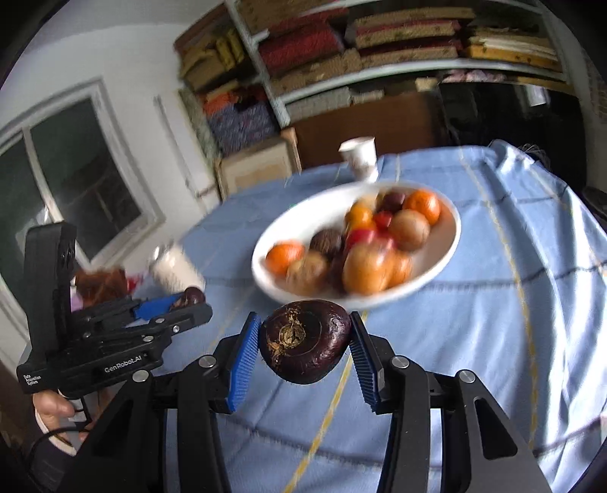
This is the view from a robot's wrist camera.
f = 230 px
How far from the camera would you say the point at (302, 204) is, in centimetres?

37.5

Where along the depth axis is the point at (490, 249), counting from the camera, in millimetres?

205

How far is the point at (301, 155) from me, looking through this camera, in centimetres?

132.5

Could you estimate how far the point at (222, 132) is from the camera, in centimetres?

149.2

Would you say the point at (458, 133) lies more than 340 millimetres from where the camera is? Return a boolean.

True

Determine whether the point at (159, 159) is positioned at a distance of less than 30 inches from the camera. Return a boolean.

False

